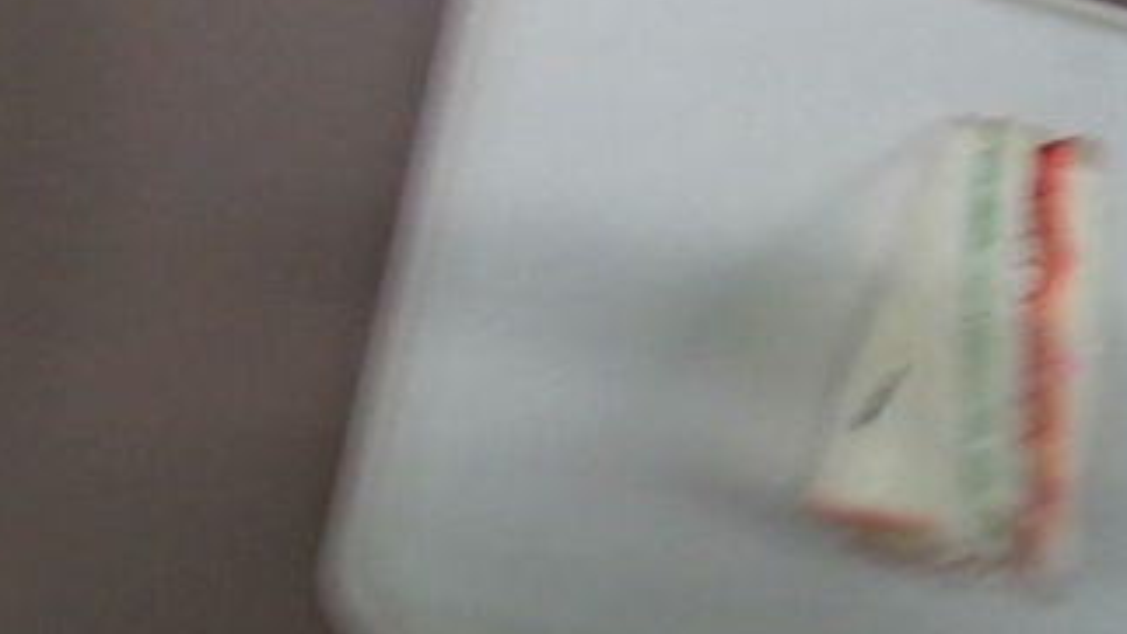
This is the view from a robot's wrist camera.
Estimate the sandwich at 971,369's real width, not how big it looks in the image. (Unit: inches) 3.1
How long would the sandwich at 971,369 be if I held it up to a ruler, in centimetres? 14.6
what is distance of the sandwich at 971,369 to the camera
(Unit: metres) 0.445
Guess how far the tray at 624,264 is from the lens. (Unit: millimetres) 437
